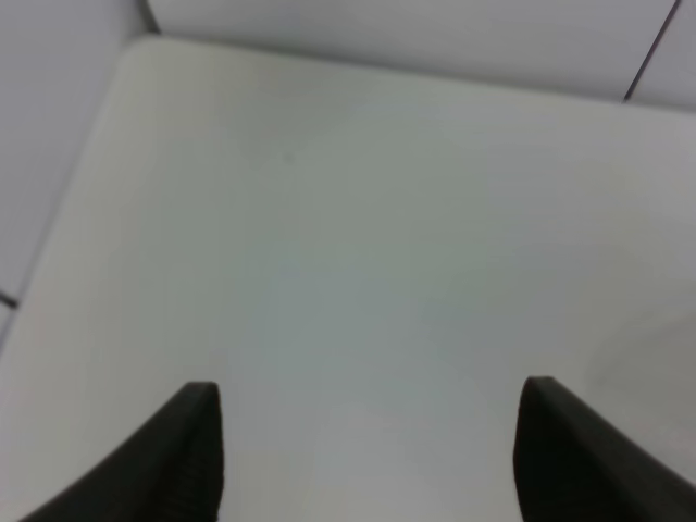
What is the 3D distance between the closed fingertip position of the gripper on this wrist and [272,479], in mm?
282

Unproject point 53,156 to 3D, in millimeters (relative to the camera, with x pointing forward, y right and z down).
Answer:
(472, -213, -77)

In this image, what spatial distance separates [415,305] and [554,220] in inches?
4.51

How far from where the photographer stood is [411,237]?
44.9 centimetres

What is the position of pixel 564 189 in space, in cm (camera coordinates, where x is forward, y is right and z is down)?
(46.4, 14.8, -5.3)

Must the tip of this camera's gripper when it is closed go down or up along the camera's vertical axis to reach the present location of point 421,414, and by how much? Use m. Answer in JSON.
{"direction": "down", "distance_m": 0.060}

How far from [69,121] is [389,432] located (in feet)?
1.046

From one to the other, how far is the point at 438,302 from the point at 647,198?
0.166 m

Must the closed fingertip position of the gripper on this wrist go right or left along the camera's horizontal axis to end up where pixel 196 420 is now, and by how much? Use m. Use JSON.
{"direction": "left", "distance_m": 0.028}

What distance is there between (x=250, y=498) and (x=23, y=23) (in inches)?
12.89

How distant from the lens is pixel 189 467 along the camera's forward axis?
0.102 m

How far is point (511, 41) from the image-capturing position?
500mm

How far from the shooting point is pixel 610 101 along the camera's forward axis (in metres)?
0.522

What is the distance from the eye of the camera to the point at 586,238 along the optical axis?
446 mm

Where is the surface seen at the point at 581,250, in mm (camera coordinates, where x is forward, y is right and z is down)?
(442, 151, -10)

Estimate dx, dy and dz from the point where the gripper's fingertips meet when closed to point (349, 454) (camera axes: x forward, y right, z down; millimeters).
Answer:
(264, -6, 81)

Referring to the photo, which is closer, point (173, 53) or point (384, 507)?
point (384, 507)

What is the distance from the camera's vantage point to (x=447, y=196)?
46.3 centimetres

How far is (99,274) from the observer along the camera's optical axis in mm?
441

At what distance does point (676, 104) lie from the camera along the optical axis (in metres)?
0.522

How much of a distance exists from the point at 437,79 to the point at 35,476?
15.18 inches

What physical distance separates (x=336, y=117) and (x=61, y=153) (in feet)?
0.658

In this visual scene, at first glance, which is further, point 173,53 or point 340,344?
point 173,53

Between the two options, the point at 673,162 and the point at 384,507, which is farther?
the point at 673,162

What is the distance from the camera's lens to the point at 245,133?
19.37 inches
